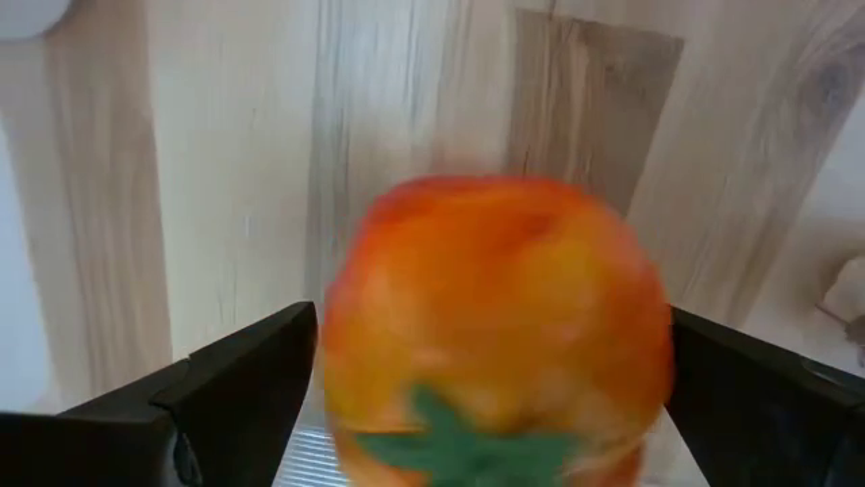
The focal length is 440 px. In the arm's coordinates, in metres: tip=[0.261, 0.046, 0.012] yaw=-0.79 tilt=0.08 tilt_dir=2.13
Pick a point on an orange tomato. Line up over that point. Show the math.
Orange tomato: pixel (498, 326)
Where the gripper would land: (477, 324)
Offset right in the image ≈ 0.003 m
Offset up in the image ≈ 0.017 m
Image right, in the arm's axes = (cos(yaw), sin(yaw)) = (cos(-0.79), sin(-0.79)) = (0.704, -0.710)
Image up, in the arm's axes = (-sin(yaw), cos(yaw)) = (0.710, 0.704)
Move = offset right × image right + offset up × image up = 0.003 × (0.704, -0.710) + 0.017 × (0.710, 0.704) = (0.014, 0.010) m
Goal = tip + move = (0.261, 0.046) + (0.014, 0.010) = (0.275, 0.056) m
Distance to move = √(0.014² + 0.010²) = 0.017 m
Lined up to begin with (within 0.02 m)? 0.017 < 0.02, so yes
